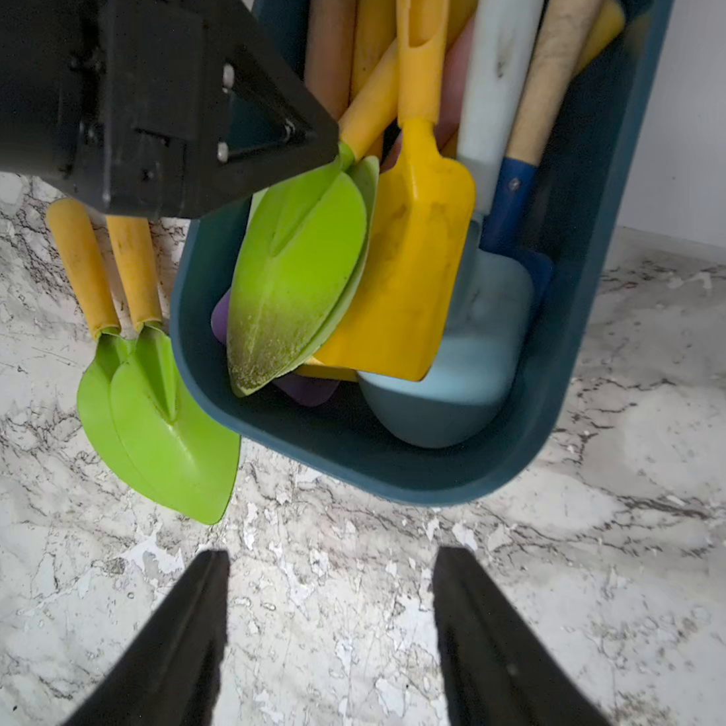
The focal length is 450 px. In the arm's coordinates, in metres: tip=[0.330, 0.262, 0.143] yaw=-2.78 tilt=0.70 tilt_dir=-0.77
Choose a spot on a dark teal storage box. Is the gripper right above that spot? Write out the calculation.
Dark teal storage box: pixel (336, 438)
Where the gripper would land: (385, 511)
Gap right in the picture ≈ -0.025 m
Gap up in the picture ≈ 0.021 m
Picture right, in the arm's axes = (cos(yaw), sin(yaw)) = (cos(-2.78), sin(-2.78)) = (-0.935, -0.354)
Picture up, in the arm's axes = (-sin(yaw), cos(yaw)) = (0.354, -0.935)
Move = gap right × picture right + gap up × picture up = -0.025 × (-0.935, -0.354) + 0.021 × (0.354, -0.935) = (0.031, -0.011) m
Target = tip + move = (0.330, 0.262) + (0.031, -0.011) = (0.361, 0.251) m
Length of the move = √(0.031² + (-0.011)²) = 0.033 m
Lined up (within 0.02 m)? 0.033 ≥ 0.02, so no
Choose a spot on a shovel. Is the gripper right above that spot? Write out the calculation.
Shovel: pixel (182, 449)
Where the gripper would land: (385, 511)
Gap right in the picture ≈ -0.123 m
Gap up in the picture ≈ 0.010 m
Picture right, in the arm's axes = (cos(yaw), sin(yaw)) = (cos(-2.78), sin(-2.78)) = (-0.935, -0.354)
Picture up, in the arm's axes = (-sin(yaw), cos(yaw)) = (0.354, -0.935)
Move = gap right × picture right + gap up × picture up = -0.123 × (-0.935, -0.354) + 0.010 × (0.354, -0.935) = (0.119, 0.034) m
Target = tip + move = (0.330, 0.262) + (0.119, 0.034) = (0.449, 0.296) m
Length of the move = √(0.119² + 0.034²) = 0.124 m
Lined up (within 0.02 m)? 0.124 ≥ 0.02, so no
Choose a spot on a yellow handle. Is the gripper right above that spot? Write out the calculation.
Yellow handle: pixel (67, 220)
Where the gripper would land: (385, 511)
Gap right in the picture ≈ -0.217 m
Gap up in the picture ≈ 0.144 m
Picture right, in the arm's axes = (cos(yaw), sin(yaw)) = (cos(-2.78), sin(-2.78)) = (-0.935, -0.354)
Picture up, in the arm's axes = (-sin(yaw), cos(yaw)) = (0.354, -0.935)
Move = gap right × picture right + gap up × picture up = -0.217 × (-0.935, -0.354) + 0.144 × (0.354, -0.935) = (0.254, -0.058) m
Target = tip + move = (0.330, 0.262) + (0.254, -0.058) = (0.584, 0.204) m
Length of the move = √(0.254² + (-0.058)²) = 0.261 m
Lined up (within 0.02 m)? 0.261 ≥ 0.02, so no
